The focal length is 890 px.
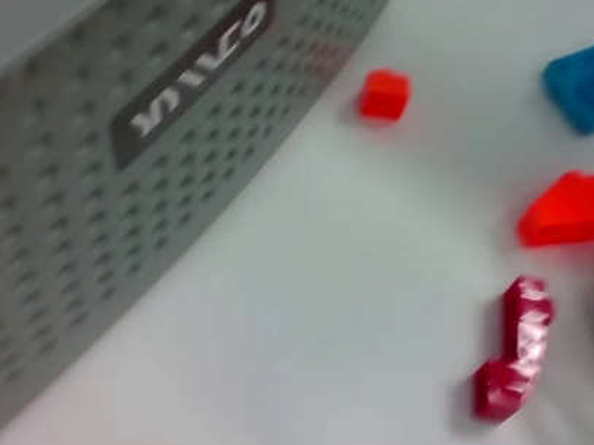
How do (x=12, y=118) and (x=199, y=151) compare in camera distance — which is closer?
(x=12, y=118)

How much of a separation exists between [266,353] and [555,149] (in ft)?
0.47

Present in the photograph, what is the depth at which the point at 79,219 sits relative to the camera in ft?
0.64

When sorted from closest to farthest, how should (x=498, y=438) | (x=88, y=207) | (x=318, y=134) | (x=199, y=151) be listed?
(x=88, y=207)
(x=199, y=151)
(x=498, y=438)
(x=318, y=134)

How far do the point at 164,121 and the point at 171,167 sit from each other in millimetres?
22

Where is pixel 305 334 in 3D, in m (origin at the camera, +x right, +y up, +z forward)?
(0.003, -0.036, 0.282)

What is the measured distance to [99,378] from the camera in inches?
10.45

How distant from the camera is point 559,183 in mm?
312

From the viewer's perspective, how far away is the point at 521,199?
1.057 ft

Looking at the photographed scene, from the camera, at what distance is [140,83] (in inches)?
7.09

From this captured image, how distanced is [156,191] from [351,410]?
3.77 inches

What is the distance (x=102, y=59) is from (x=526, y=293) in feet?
0.57

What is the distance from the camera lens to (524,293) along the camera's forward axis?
11.31 inches

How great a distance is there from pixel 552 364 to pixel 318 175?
10.2cm

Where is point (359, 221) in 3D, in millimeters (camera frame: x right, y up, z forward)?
(22, 0, 306)

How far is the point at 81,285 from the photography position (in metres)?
0.22

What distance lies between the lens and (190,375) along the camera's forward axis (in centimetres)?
27.0

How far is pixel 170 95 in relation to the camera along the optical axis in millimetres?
195

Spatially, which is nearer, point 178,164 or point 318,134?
point 178,164

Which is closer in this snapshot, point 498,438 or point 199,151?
point 199,151

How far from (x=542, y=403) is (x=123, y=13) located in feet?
0.62

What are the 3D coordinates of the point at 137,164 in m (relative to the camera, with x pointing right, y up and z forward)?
(-0.036, 0.013, 0.203)

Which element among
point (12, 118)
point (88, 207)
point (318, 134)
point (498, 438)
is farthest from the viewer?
point (318, 134)
